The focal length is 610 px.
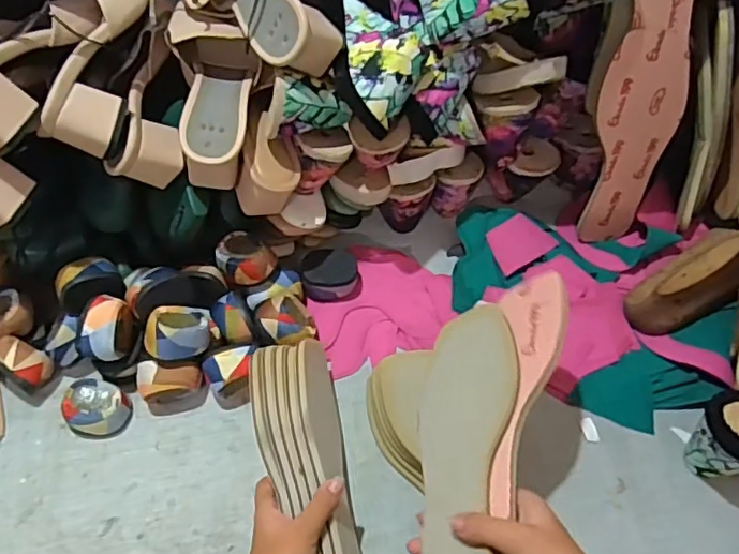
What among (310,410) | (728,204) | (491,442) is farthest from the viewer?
(728,204)

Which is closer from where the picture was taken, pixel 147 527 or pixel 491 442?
pixel 491 442

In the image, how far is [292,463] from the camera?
0.49 metres

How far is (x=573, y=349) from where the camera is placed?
0.64 meters

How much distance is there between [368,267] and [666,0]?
377mm

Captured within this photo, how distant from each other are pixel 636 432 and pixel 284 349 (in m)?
0.34

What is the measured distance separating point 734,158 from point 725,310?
0.17m

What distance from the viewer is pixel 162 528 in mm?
538

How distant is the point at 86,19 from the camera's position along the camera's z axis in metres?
0.51

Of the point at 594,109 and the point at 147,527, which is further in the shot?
the point at 594,109

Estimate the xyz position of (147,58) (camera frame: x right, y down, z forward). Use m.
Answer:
(-0.211, -0.208, 0.560)

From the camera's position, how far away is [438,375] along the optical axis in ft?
1.68

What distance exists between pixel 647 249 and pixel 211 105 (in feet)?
1.58

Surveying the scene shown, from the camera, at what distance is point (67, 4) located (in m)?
0.50

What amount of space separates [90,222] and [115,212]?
0.090 ft

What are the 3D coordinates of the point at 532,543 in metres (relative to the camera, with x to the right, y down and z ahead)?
(0.106, 0.174, 0.404)

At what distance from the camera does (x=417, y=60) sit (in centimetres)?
53.3

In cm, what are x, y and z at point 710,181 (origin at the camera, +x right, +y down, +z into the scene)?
(36.6, -10.3, 67.8)

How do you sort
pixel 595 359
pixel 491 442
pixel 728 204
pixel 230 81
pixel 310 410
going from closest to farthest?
pixel 491 442, pixel 310 410, pixel 230 81, pixel 595 359, pixel 728 204

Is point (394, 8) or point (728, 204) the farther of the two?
point (728, 204)

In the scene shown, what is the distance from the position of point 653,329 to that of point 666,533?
0.20 metres

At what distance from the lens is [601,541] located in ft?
1.78

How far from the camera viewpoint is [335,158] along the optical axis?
579 millimetres
